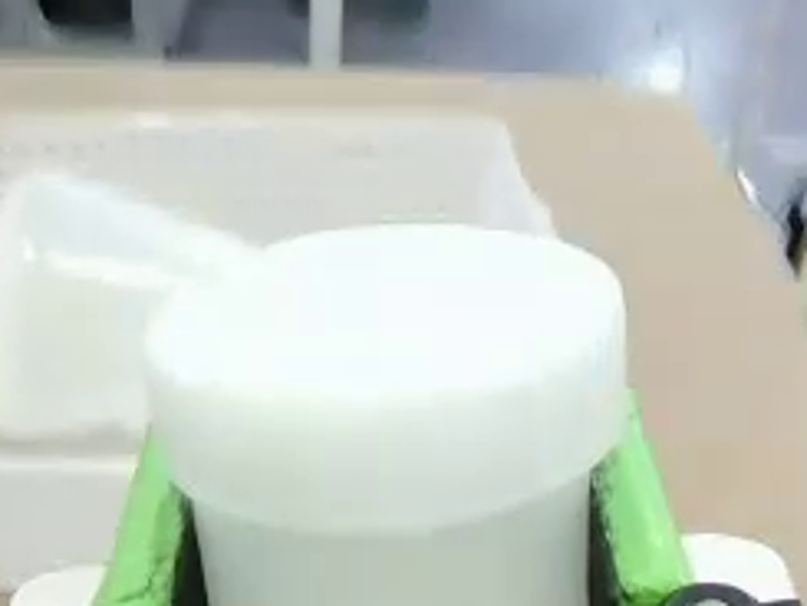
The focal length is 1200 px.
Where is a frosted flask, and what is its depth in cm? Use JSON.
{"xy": [390, 406], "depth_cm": 11.4}
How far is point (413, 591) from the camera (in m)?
0.118
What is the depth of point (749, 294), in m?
0.559
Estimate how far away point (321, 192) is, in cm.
52.7
